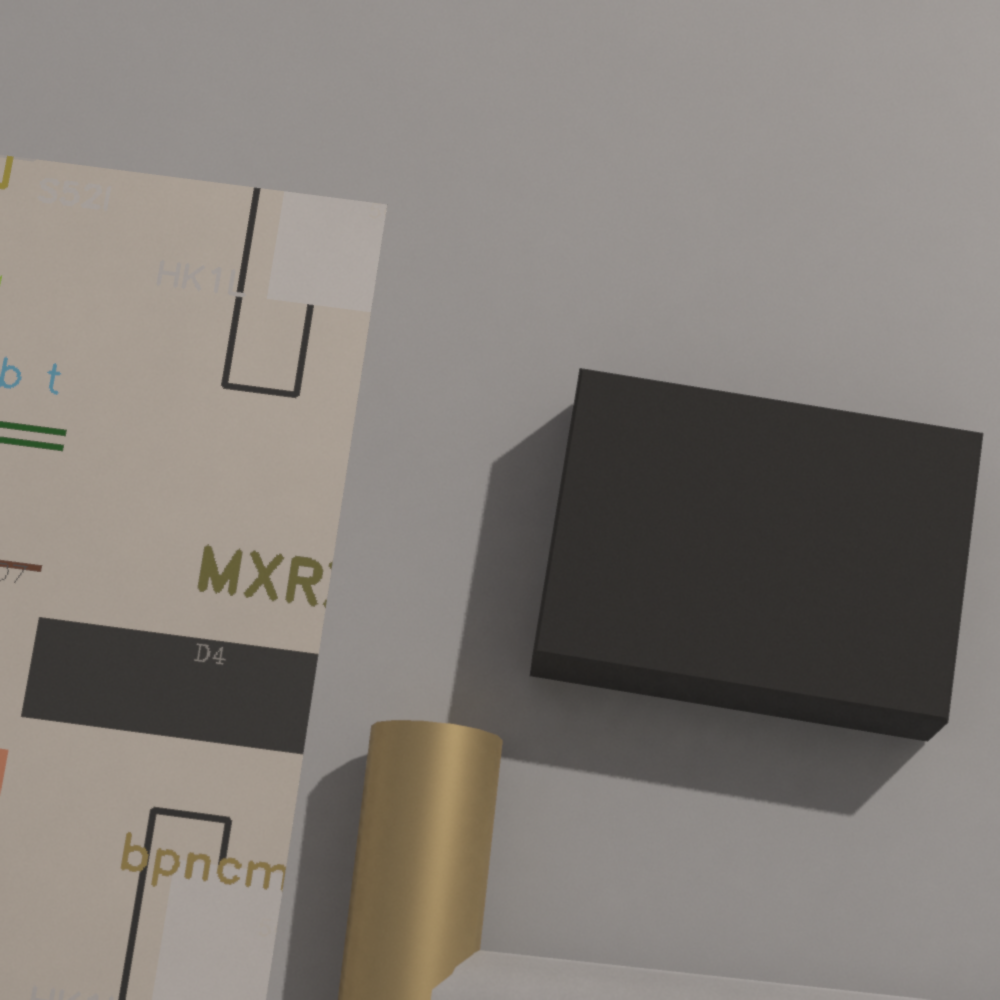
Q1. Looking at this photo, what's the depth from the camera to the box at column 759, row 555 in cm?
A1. I'd estimate 52 cm.

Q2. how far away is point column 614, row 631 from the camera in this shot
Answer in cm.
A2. 52 cm or so.

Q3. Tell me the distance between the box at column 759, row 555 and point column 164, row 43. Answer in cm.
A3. Close to 18 cm.

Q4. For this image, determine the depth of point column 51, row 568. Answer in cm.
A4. Roughly 54 cm from the viewpoint.

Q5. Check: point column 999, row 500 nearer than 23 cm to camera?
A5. No

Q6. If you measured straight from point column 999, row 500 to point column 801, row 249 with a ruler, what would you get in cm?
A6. About 7 cm, straight-line.

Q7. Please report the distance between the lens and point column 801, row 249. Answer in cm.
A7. Approximately 56 cm.

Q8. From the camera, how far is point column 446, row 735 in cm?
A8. Point column 446, row 735 sits about 51 cm away.

